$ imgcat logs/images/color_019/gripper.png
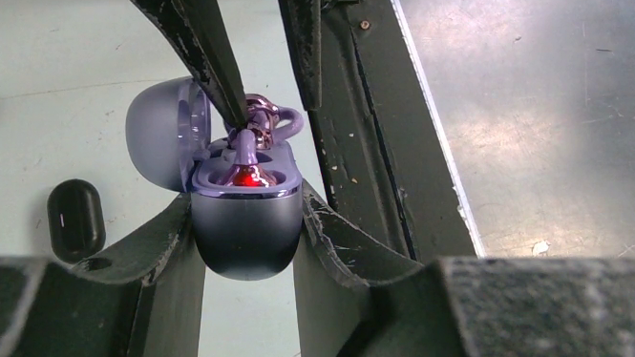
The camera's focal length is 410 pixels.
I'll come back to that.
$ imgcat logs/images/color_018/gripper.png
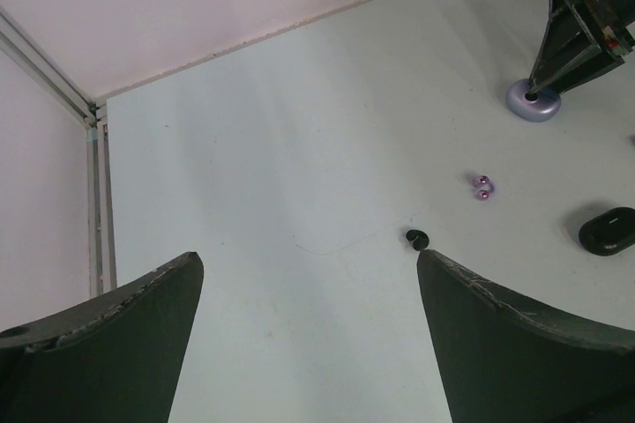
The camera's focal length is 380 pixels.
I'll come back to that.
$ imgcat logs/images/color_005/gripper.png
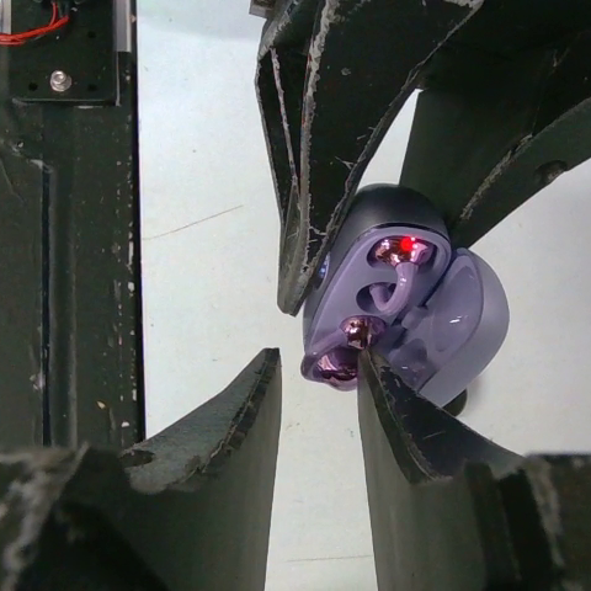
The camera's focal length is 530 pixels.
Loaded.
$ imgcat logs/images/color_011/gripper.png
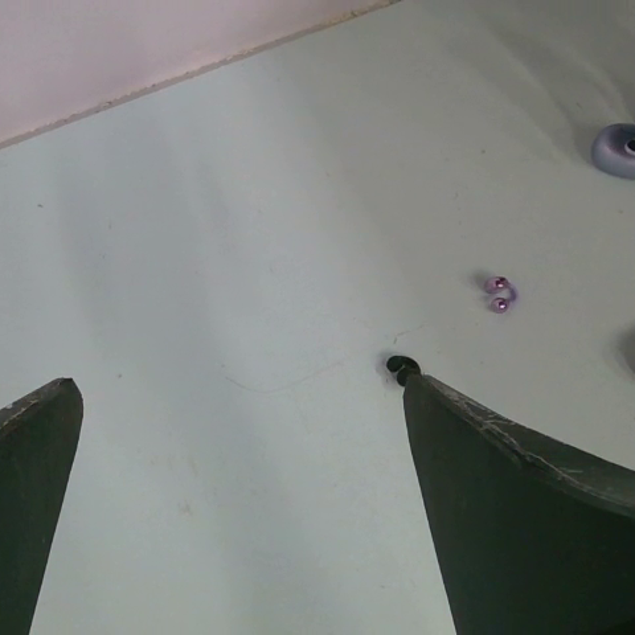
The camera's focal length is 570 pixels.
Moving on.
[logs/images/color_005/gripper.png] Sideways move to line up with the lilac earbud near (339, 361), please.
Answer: Right by 0.006 m.
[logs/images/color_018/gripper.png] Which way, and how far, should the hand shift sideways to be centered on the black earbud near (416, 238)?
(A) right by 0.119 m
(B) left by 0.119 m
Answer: A
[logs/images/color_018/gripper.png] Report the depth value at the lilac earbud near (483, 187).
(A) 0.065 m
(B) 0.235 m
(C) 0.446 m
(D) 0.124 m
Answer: C
